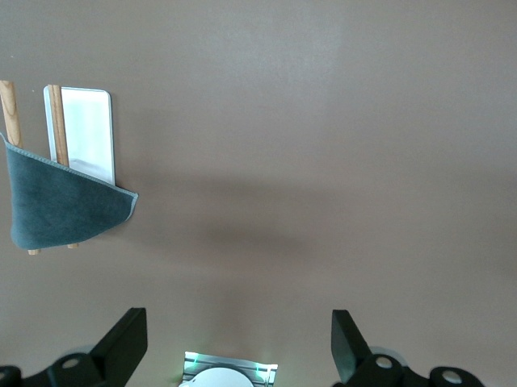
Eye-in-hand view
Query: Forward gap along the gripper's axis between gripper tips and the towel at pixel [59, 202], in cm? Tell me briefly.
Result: Roughly 28 cm ahead of the tips.
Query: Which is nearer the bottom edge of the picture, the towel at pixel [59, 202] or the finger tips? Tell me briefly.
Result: The finger tips are nearer the bottom of the picture than the towel at pixel [59, 202].
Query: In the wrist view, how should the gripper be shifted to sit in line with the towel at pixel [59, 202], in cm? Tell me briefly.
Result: Roughly 28 cm left and 3 cm up.
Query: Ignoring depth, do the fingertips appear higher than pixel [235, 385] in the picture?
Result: Yes.
